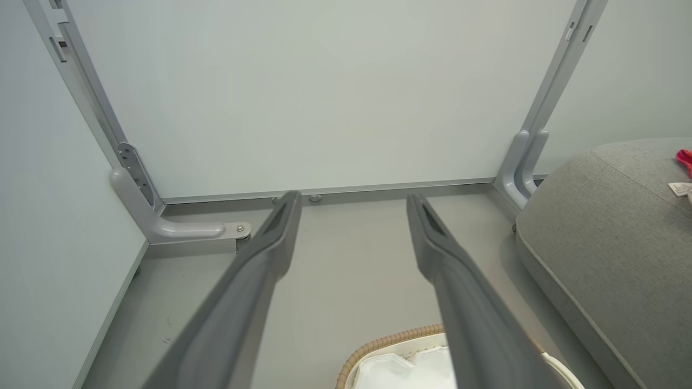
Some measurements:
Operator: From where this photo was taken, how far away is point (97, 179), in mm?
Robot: 408 mm
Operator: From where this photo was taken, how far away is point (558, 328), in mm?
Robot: 512 mm
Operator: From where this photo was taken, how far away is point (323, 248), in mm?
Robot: 647 mm
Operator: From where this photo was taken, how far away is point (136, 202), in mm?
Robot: 481 mm
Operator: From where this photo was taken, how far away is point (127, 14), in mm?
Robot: 410 mm
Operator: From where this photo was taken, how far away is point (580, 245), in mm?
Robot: 426 mm
